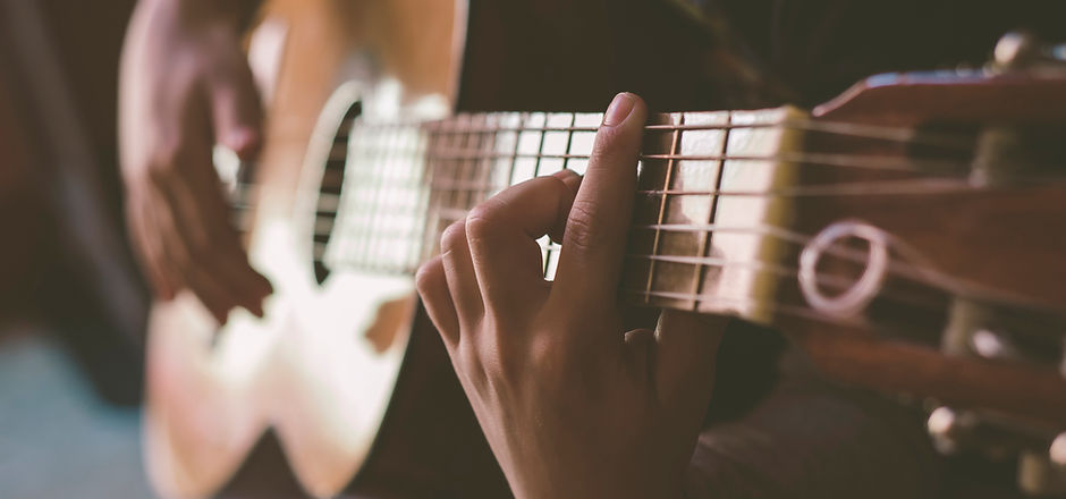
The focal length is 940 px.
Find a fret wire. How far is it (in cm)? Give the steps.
Position in the image: (710, 218)
Opposite edges: (694, 309), (730, 113)
Span in pixels = √((730 - 694)² + (309 - 113)²) = 199 px
Actual span ≈ 4.1 cm
Distance = focal length · actual span / span in pixels = 940 · 4.1 / 199 = 19.4 cm
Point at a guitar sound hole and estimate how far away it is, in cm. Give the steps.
Position in the image: (332, 191)
Opposite edges: (314, 277), (355, 102)
Span in pixels = √((355 - 314)² + (277 - 102)²) = 180 px
Actual span ≈ 7.5 cm
Distance = focal length · actual span / span in pixels = 940 · 7.5 / 180 = 39.2 cm
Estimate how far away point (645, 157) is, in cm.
20.7
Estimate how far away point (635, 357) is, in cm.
20.8
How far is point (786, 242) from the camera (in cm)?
18.4
